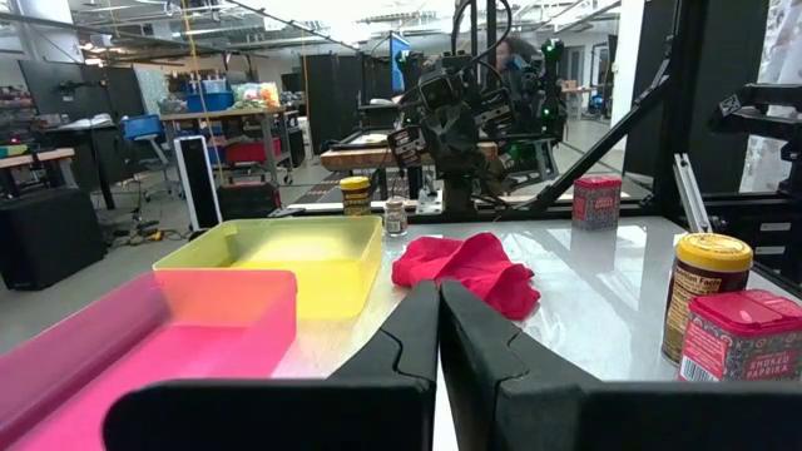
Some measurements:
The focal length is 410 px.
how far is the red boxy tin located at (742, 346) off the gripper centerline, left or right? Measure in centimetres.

21.7 to the right

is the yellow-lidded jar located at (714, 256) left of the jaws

no

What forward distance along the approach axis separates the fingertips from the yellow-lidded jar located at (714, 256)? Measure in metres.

0.190

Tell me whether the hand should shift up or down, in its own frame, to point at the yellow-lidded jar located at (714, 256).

down

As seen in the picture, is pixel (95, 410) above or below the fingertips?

below

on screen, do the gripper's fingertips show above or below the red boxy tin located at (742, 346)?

above

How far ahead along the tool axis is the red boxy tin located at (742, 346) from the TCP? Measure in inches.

5.2

